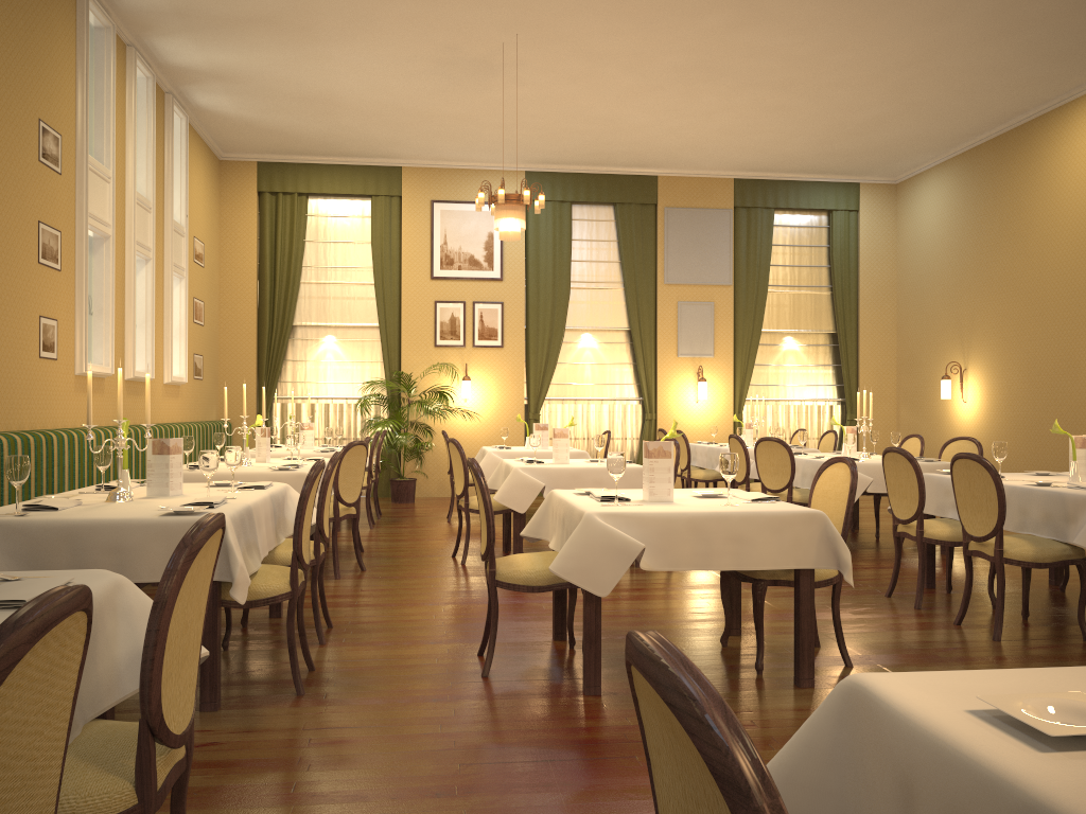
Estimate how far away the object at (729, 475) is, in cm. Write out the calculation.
Opposite edges: (729, 452), (729, 504)
True span ~ 22.6 cm
Span in the image = 504 - 452 = 52 px
Focal length ~ 940 px
Depth = focal length * true span / span in the image = 940 * 22.6 / 52 = 408.5 cm
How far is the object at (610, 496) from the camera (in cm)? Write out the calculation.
Opposite edges: (590, 496), (629, 497)
True span ~ 18.3 cm
Span in the image = sqrt((629 - 590)**2 + (497 - 496)**2) = 39 px
Depth = focal length * true span / span in the image = 940 * 18.3 / 39 = 441.1 cm
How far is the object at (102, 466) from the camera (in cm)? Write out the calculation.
Opposite edges: (102, 448), (104, 491)
True span ~ 21.5 cm
Span in the image = sqrt((104 - 102)**2 + (491 - 448)**2) = 43 px
Depth = focal length * true span / span in the image = 940 * 21.5 / 43 = 470.0 cm
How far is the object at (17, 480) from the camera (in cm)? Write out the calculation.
Opposite edges: (18, 454), (18, 515)
True span ~ 24.0 cm
Span in the image = 515 - 454 = 61 px
Depth = focal length * true span / span in the image = 940 * 24.0 / 61 = 369.8 cm
